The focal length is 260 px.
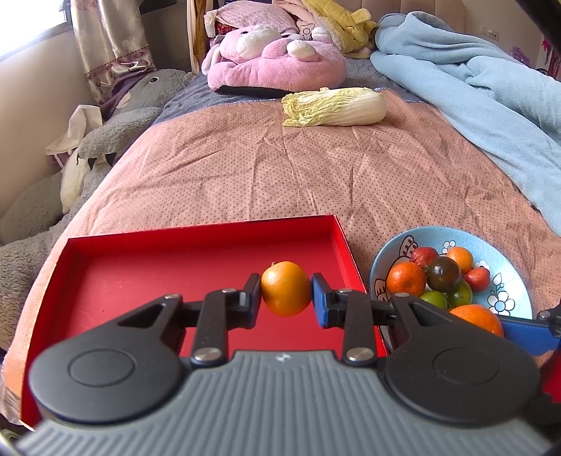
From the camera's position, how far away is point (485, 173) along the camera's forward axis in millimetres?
397

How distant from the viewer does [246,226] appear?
27.3 centimetres

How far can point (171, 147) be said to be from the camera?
436 mm

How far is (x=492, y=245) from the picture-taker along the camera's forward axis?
265 mm

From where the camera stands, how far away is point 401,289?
0.224 meters

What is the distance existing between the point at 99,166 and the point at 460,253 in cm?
94.2

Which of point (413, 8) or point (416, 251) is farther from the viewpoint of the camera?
point (413, 8)

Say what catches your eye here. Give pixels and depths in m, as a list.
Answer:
- small orange (285,288): 0.135 m
- red tray (140,267): 0.261 m

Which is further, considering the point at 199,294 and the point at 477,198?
the point at 477,198

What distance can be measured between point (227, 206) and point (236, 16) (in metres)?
1.130

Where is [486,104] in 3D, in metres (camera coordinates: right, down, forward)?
(0.431, -0.237, 0.391)

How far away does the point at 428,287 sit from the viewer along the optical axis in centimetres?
23.1

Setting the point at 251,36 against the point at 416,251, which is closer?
the point at 416,251

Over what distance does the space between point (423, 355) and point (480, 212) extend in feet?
1.242

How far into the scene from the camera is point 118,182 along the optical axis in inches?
14.79

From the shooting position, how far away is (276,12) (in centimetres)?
99.5

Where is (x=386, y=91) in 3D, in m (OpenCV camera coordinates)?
(0.257, -0.312, 0.569)

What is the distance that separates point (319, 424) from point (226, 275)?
0.760 ft
